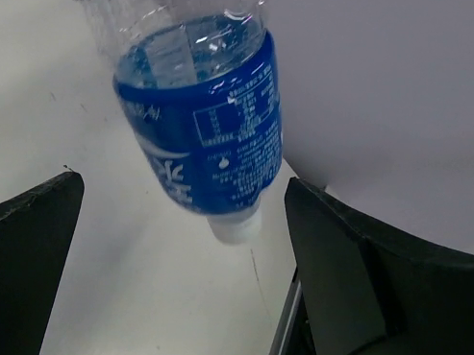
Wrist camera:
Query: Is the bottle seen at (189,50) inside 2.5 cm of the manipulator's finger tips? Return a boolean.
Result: false
